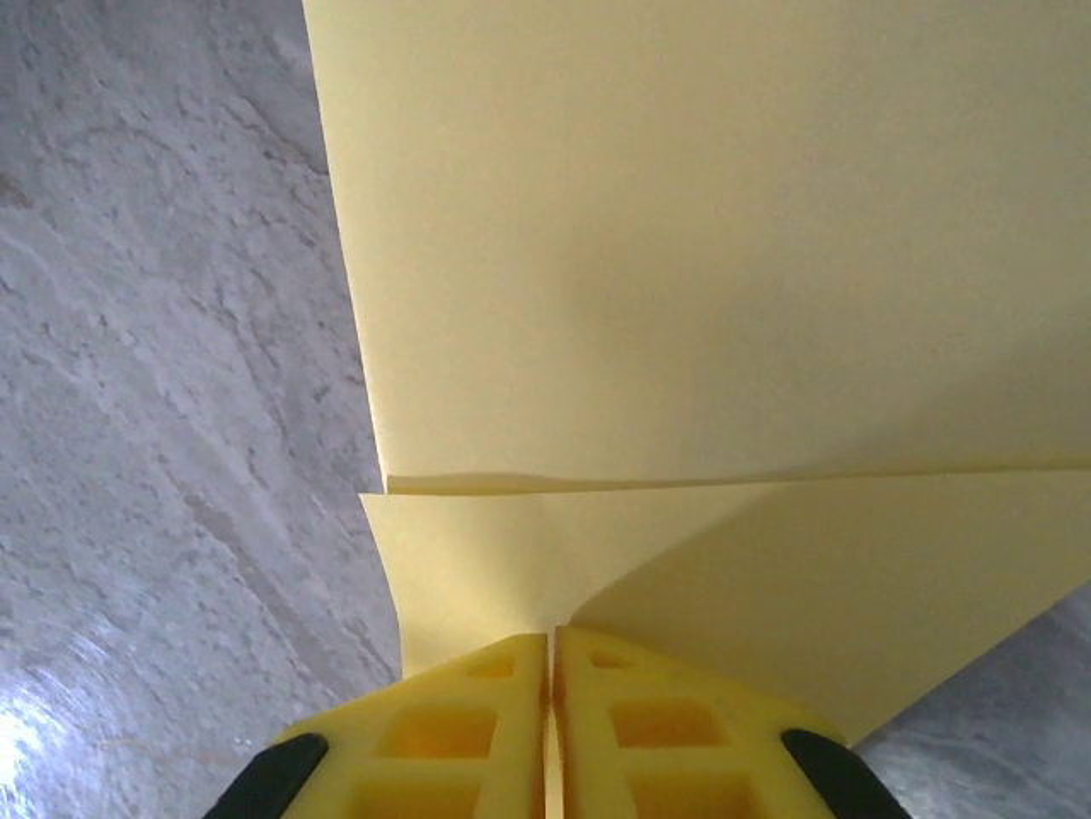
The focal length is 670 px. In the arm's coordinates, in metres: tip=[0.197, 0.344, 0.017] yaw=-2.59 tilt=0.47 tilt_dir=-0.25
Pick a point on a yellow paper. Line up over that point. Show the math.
Yellow paper: at (842, 596)
Going straight down, the gripper lands at: (555, 662)
Offset right in the picture ≈ 0.037 m
Offset up in the picture ≈ 0.014 m
Picture right, in the arm's axes = (cos(yaw), sin(yaw)) = (cos(-2.59), sin(-2.59)) = (-0.852, -0.524)
Picture up, in the arm's axes = (-sin(yaw), cos(yaw)) = (0.524, -0.852)
Move = offset right · picture right + offset up · picture up = 0.037 · (-0.852, -0.524) + 0.014 · (0.524, -0.852) = (-0.024, -0.031) m
Goal = tip + move = (0.197, 0.344) + (-0.024, -0.031) = (0.173, 0.313) m
Length of the move = √((-0.024)² + (-0.031)²) = 0.039 m
Lined up to begin with (within 0.02 m)? 0.039 ≥ 0.02, so no
